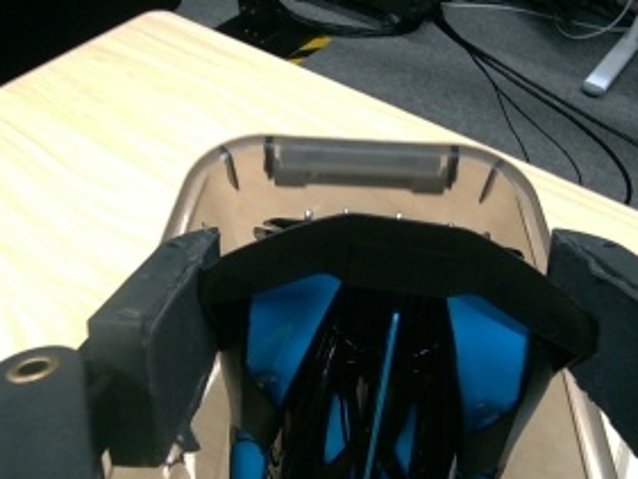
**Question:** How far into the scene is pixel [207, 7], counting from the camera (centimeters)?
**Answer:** 178.1 cm.

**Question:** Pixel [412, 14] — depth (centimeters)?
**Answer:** 164.6 cm.

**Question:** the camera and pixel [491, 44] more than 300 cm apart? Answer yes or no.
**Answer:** No.

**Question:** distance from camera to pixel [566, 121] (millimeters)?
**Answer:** 1419 mm.

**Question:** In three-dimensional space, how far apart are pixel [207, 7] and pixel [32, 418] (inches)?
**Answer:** 77.3 in.

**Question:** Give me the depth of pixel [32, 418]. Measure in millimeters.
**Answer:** 55 mm.

